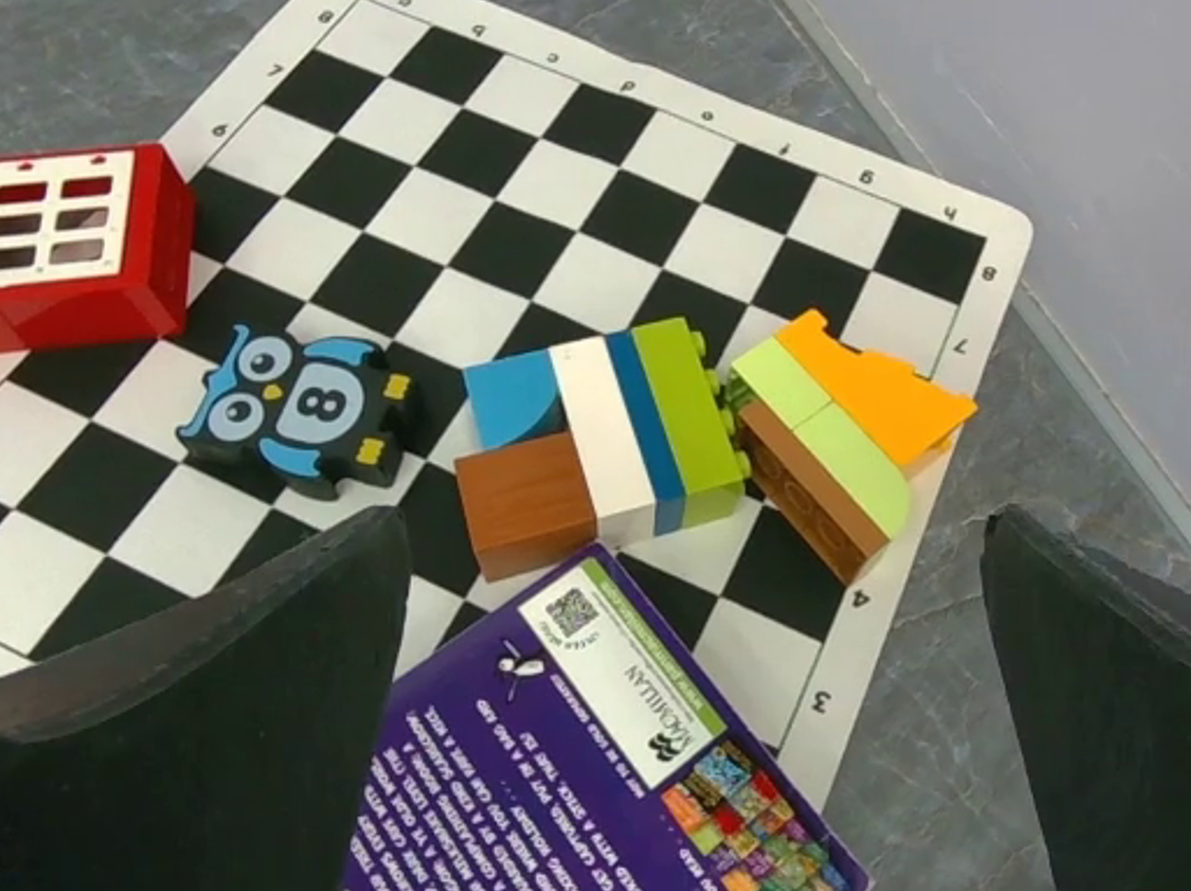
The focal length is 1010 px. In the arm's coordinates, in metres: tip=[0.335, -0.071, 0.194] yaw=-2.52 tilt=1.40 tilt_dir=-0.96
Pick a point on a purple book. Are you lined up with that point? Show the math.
Purple book: at (590, 827)
Where the gripper would land, going straight down: (667, 742)
Gap right in the image ≈ -0.021 m
Gap up in the image ≈ -0.023 m
Image right, in the arm's axes = (cos(yaw), sin(yaw)) = (cos(-2.52), sin(-2.52)) = (-0.813, -0.582)
Image up, in the arm's axes = (-sin(yaw), cos(yaw)) = (0.582, -0.813)
Move = gap right · image right + gap up · image up = -0.021 · (-0.813, -0.582) + (-0.023) · (0.582, -0.813) = (0.004, 0.031) m
Target = tip + move = (0.335, -0.071) + (0.004, 0.031) = (0.339, -0.040) m
Length of the move = √(0.004² + 0.031²) = 0.031 m
Lined up (within 0.02 m)? 0.031 ≥ 0.02, so no
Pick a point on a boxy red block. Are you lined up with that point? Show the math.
Boxy red block: at (24, 251)
Where the gripper would land, going straight down: (667, 742)
Gap right in the image ≈ -0.221 m
Gap up in the image ≈ 0.156 m
Image right, in the arm's axes = (cos(yaw), sin(yaw)) = (cos(-2.52), sin(-2.52)) = (-0.813, -0.582)
Image up, in the arm's axes = (-sin(yaw), cos(yaw)) = (0.582, -0.813)
Move = gap right · image right + gap up · image up = -0.221 · (-0.813, -0.582) + 0.156 · (0.582, -0.813) = (0.270, 0.002) m
Target = tip + move = (0.335, -0.071) + (0.270, 0.002) = (0.605, -0.069) m
Length of the move = √(0.270² + 0.002²) = 0.270 m
Lined up (within 0.02 m)? 0.270 ≥ 0.02, so no
